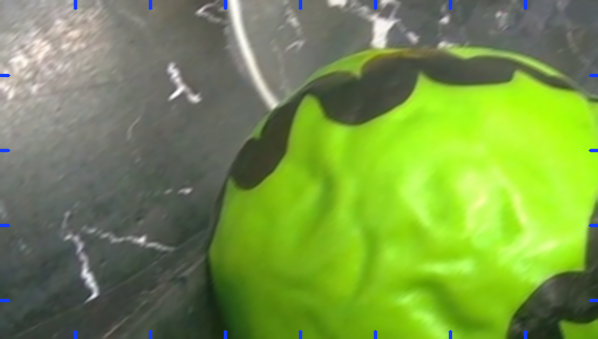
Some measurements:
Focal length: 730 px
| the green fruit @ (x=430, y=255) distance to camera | 3.8 in |
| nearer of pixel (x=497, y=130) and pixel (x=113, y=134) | pixel (x=497, y=130) |
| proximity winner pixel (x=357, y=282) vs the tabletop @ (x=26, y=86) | pixel (x=357, y=282) |
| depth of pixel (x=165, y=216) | 10.1 in |
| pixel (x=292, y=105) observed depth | 4.6 in |
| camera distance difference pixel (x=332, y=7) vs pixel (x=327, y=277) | 7.2 in |
